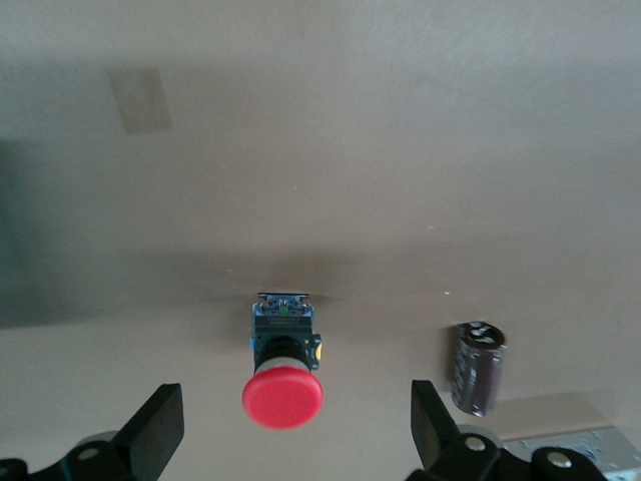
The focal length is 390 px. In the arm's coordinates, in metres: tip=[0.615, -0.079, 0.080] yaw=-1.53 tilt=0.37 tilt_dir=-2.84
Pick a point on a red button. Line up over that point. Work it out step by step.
Red button: pixel (282, 396)
Going straight down, the gripper lands at: (292, 281)
Offset right in the picture ≈ -0.009 m
Offset up in the picture ≈ -0.020 m
Picture right, in the arm's axes = (cos(yaw), sin(yaw)) = (cos(-1.53), sin(-1.53)) = (0.041, -0.999)
Picture up, in the arm's axes = (-sin(yaw), cos(yaw)) = (0.999, 0.041)
Move = offset right × picture right + offset up × picture up = -0.009 × (0.041, -0.999) + (-0.020) × (0.999, 0.041) = (-0.020, 0.008) m
New position = tip + move = (0.615, -0.079) + (-0.020, 0.008) = (0.595, -0.071) m
Length of the move = √((-0.020)² + 0.008²) = 0.022 m
Lined up to begin with (within 0.02 m)? 0.022 ≥ 0.02, so no
